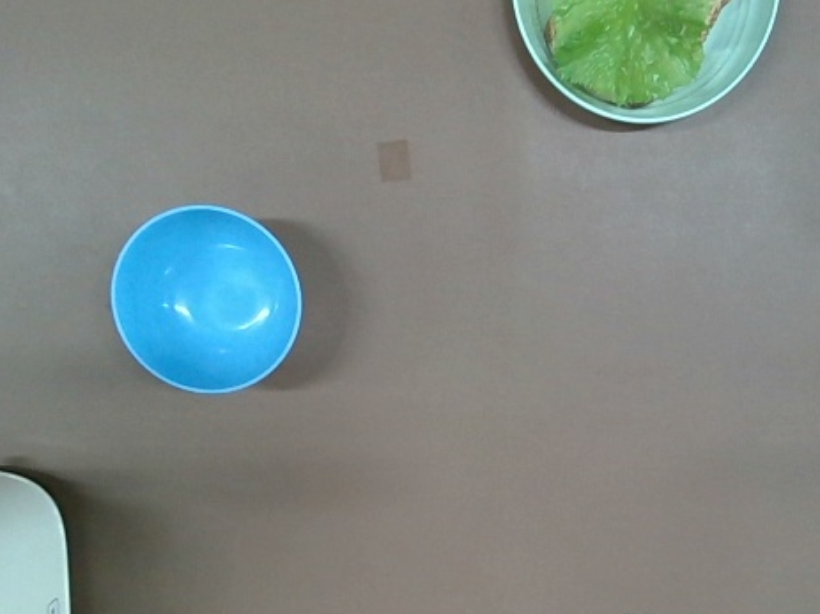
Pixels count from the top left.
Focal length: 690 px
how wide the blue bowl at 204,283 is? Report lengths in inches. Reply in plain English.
roughly 5.2 inches

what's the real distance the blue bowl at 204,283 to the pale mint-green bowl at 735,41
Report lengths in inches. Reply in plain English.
I get 17.5 inches.

